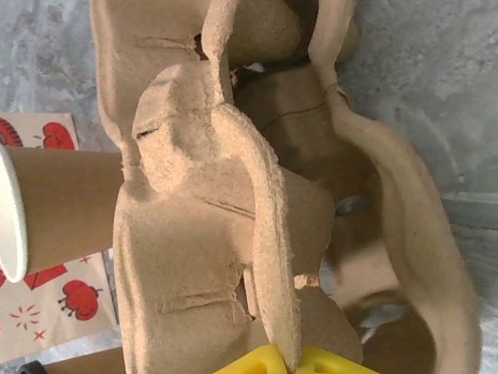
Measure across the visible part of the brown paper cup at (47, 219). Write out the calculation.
Actual span: about 7.4 cm
Edges: (43, 268), (54, 150)
Span in the image = sqrt((54 - 43)^2 + (268 - 150)^2) = 119 px
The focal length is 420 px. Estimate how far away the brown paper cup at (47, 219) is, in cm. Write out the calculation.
Distance = focal length * actual span / span in the image = 420 * 7.4 / 119 = 26.1 cm
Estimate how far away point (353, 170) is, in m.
0.150
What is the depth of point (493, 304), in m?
0.142
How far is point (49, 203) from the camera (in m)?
0.241
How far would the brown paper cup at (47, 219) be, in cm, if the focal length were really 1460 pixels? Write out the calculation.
Distance = focal length * actual span / span in the image = 1460 * 7.4 / 119 = 90.8 cm
